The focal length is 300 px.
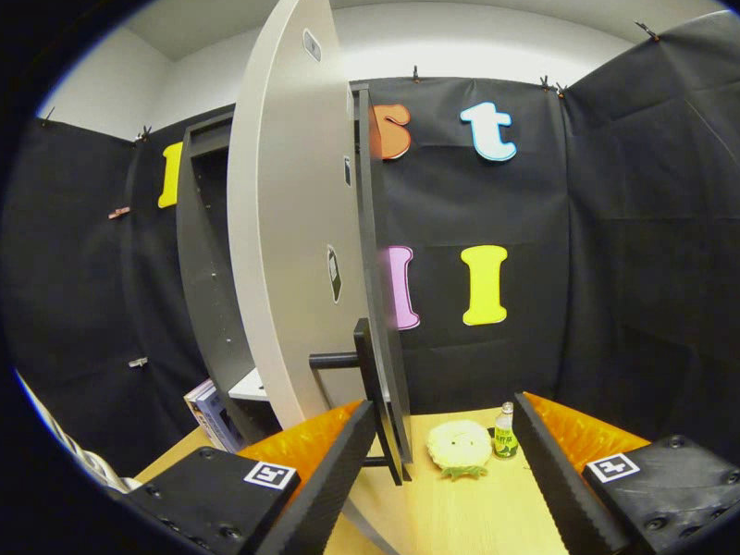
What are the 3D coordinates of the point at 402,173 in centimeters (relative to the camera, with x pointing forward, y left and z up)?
(92.4, -9.3, 38.5)

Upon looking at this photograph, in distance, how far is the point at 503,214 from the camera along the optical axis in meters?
0.90

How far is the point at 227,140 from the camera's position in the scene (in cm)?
48.5

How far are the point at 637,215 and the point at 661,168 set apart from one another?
17.3cm

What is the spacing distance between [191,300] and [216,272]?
4.39 inches

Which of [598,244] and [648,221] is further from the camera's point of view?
[598,244]

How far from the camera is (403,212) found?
3.108ft

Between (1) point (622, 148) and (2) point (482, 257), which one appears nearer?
(1) point (622, 148)

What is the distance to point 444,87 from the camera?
0.85 meters

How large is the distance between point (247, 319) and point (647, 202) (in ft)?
2.83

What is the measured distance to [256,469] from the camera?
7.2cm

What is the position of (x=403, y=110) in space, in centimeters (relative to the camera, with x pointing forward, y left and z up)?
(87.6, -8.0, 64.4)

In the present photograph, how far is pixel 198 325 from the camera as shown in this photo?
50.6cm

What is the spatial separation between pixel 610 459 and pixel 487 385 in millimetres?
1113

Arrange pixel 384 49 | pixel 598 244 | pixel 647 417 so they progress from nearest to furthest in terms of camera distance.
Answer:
pixel 647 417
pixel 598 244
pixel 384 49

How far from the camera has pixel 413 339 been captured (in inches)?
40.15

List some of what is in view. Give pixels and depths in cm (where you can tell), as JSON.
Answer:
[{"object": "shoe cabinet", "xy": [203, 235], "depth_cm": 55.1}, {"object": "small green bottle", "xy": [504, 433], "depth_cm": 52.1}, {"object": "white shelf", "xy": [252, 383], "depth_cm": 58.4}, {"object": "wooden table", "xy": [471, 520]}]

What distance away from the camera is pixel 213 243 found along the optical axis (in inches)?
23.04
